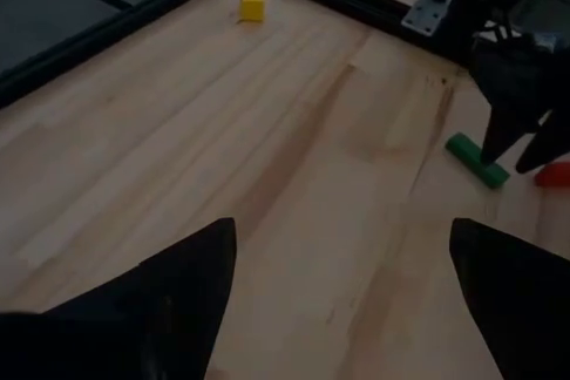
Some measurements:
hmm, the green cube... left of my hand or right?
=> right
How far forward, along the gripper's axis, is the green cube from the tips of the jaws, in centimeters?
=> around 33 cm
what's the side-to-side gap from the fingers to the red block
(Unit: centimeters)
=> 28 cm to the right
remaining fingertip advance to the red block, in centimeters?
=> around 31 cm
